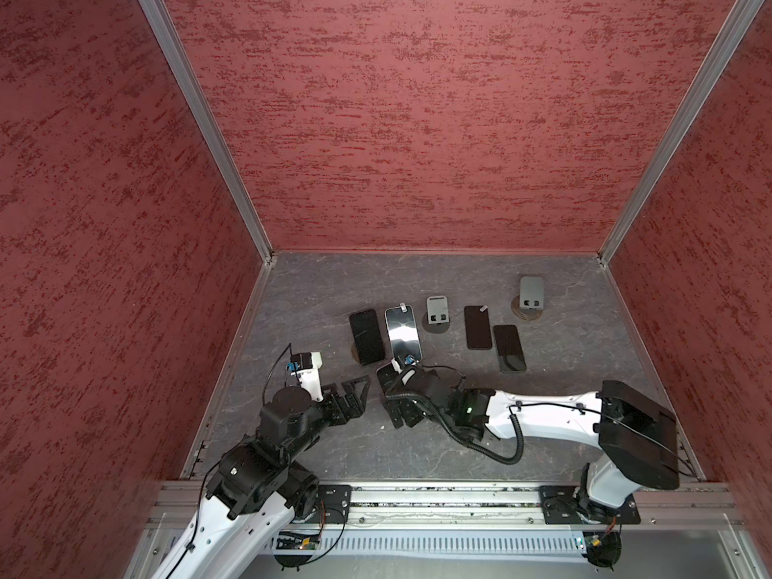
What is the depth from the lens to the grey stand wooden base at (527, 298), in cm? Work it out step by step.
Edge pixels: (527, 275), (527, 321)
Physical size ≈ 13.9 cm
Size in pixels = 321 - 275 = 46 px
Focal length ≈ 350 px
Distance from the camera = focal length * physical size / size in pixels = 350 * 13.9 / 46 = 105.8 cm
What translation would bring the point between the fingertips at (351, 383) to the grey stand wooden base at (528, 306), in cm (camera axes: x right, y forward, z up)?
45.7, 28.8, 14.5
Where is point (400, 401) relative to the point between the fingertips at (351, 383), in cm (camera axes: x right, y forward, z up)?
10.3, -2.2, -3.0
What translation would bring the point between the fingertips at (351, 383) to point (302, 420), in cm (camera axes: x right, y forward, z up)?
-3.5, -19.6, -0.2
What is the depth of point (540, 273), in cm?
118.2
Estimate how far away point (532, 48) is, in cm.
77.6
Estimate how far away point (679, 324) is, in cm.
92.3
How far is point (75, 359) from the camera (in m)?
0.577
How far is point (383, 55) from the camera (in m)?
0.783
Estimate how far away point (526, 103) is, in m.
0.864
